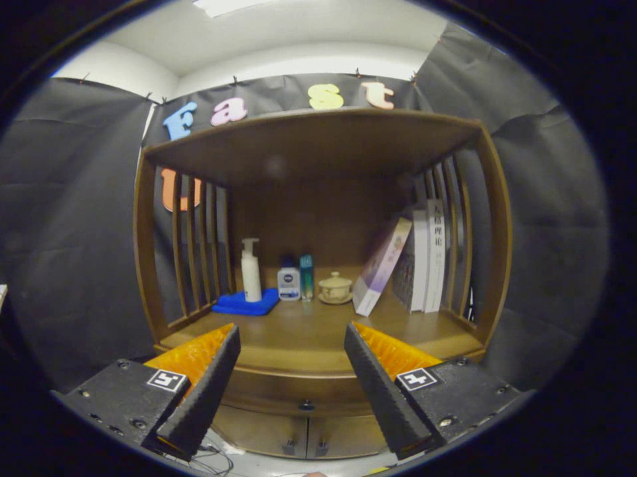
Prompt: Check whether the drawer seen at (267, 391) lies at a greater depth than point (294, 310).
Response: no

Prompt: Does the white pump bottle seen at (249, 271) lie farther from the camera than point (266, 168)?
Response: yes

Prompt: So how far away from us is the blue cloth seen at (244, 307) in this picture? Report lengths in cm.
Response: approx. 44.8 centimeters

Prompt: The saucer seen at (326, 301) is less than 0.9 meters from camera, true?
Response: yes

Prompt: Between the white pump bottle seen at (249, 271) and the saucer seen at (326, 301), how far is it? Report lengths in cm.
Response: approx. 21.1 centimeters

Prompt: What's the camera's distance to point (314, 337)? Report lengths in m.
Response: approx. 0.339 meters

